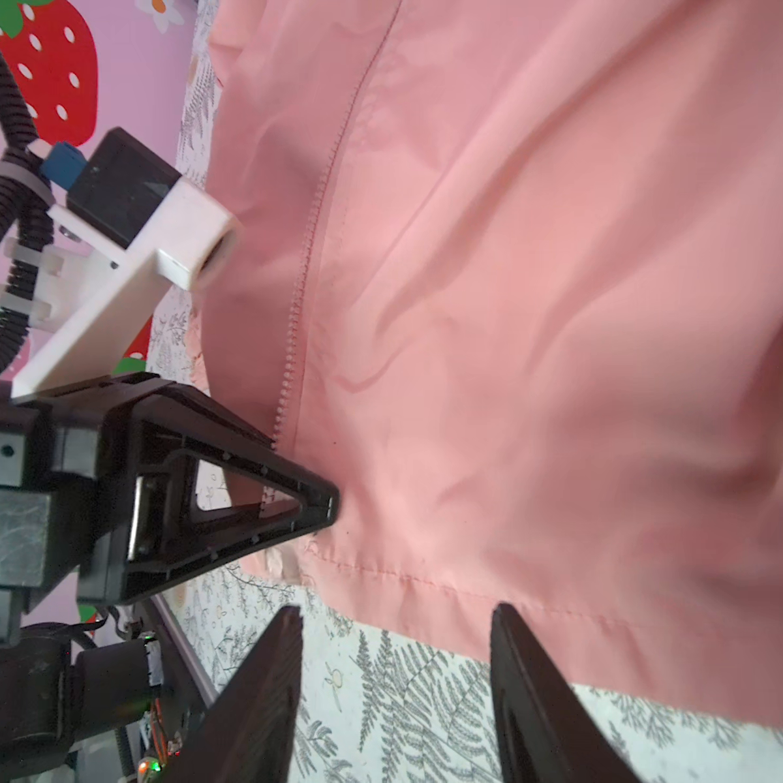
From the jaws, how far left or right is the hem located at <453, 596>? No need to be exact. Spell it out.
Right two centimetres
Give the along-axis distance from the fingertip plane to the hem located at <453, 596>. No need to be exact. Spell it out.
Five centimetres
